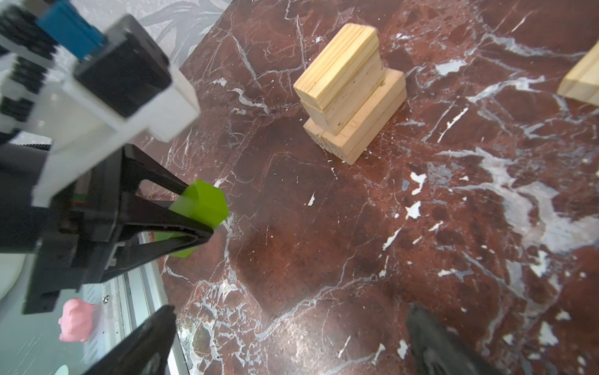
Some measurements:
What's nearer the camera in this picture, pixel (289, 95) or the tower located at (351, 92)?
The tower located at (351, 92).
